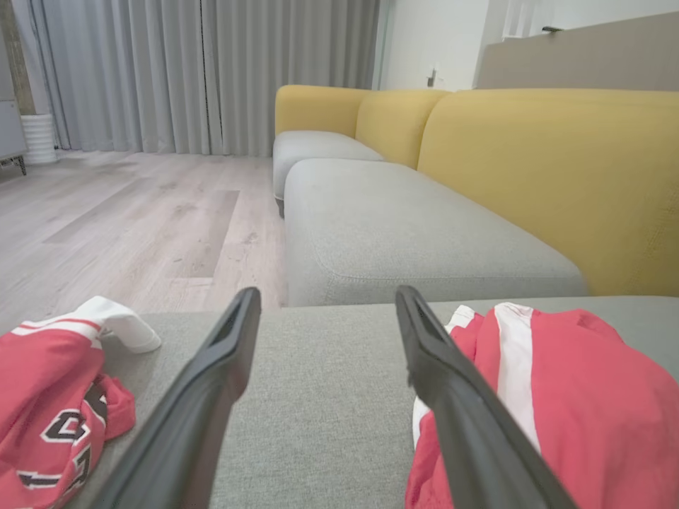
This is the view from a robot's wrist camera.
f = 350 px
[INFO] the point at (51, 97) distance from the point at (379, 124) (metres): 2.97
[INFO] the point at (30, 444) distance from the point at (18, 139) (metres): 2.81
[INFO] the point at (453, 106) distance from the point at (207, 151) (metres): 2.68
